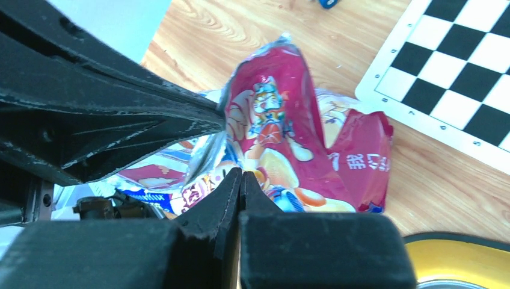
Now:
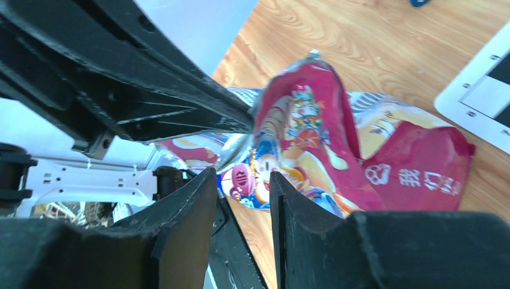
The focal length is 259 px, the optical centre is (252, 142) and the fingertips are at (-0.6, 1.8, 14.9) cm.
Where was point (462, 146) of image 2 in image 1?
[387, 128]
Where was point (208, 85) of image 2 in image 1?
[170, 90]
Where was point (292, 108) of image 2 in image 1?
[255, 103]
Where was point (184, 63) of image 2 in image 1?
[137, 70]
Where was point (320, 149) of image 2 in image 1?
[283, 143]
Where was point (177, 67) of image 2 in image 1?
[130, 77]
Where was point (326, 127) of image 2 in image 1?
[290, 118]
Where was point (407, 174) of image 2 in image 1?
[353, 159]
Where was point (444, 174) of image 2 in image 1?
[380, 154]
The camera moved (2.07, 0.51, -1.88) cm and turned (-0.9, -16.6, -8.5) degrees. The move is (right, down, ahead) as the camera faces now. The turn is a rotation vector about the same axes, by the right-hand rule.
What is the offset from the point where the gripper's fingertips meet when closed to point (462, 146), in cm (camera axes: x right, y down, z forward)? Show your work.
Same point in image 1: (387, 128)
Lens distortion: small
Without the rotation = (387, 128) rotated by (0.9, 16.6, 8.5) degrees = (504, 151)
Parallax in x = 504 - 462 = 42 px
Pixels from centre = 504 - 252 = 252 px
Depth = (focal length * move right - pixels from centre * move ahead) / parallax = (259 * 2.07 - 252 * (-1.88)) / 42 = (536.13 - (-473.76)) / 42 = 1009.89 / 42 = 24.0 cm
Right of the camera ~ 19.7 cm
Down from the camera ~ 0.3 cm
Offset = (right, down, depth) - fingertips = (19.7, 0.3, 24.0) - (-0.6, 1.8, 14.9) = (20.3, -1.5, 9.1) cm
Would closing now pinch that exact spot? no
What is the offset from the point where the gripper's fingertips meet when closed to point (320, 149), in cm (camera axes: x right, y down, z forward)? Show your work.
Same point in image 1: (283, 143)
Lens distortion: small
Without the rotation = (283, 143) rotated by (0.9, 16.6, 8.5) degrees = (364, 150)
Parallax in x = 364 - 320 = 44 px
Pixels from centre = 364 - 252 = 112 px
Depth = (focal length * move right - pixels from centre * move ahead) / parallax = (259 * 2.07 - 112 * (-1.88)) / 44 = (536.13 - (-210.56)) / 44 = 746.69 / 44 = 17.0 cm
Right of the camera = (x - centre x) * depth / focal length = (320 - 252) * 17.0 / 259 = 4.5 cm
Down from the camera = (y - centre y) * depth / focal length = (149 - 142) * 17.0 / 259 = 0.5 cm
Offset = (right, down, depth) - fingertips = (4.5, 0.5, 17.0) - (-0.6, 1.8, 14.9) = (5.1, -1.3, 2.1) cm
Would closing now pinch that exact spot? no
